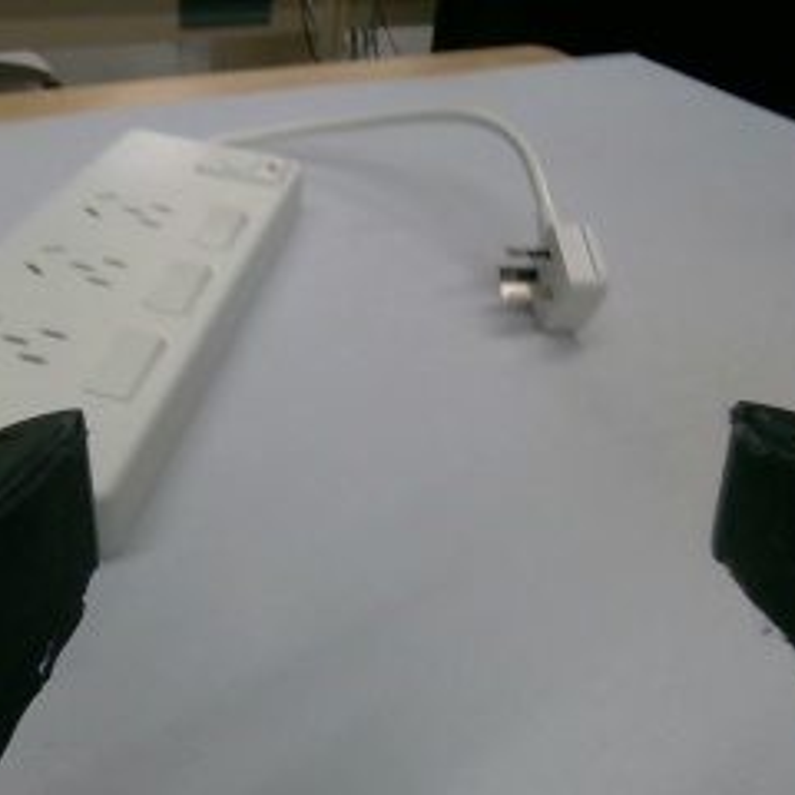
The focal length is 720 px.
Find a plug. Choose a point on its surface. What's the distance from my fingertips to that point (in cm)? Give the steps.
Where the fingertips would meet: pixel (389, 445), depth: about 11.4 cm
Plug: pixel (554, 283), depth: about 28.3 cm
Ahead = object depth - fingertip depth = 28.3 - 11.4 = 16.9 cm
Right of the fingertips: about 7.9 cm
Down from the fingertips: about -5.3 cm
Straight-line distance = sqrt(ahead^2 + right^2 + down^2) = sqrt(16.9^2 + 7.9^2 + (-5.3)^2) = 19.4 cm
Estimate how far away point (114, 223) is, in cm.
27.3
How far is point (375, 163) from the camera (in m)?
0.405
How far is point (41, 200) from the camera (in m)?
0.330
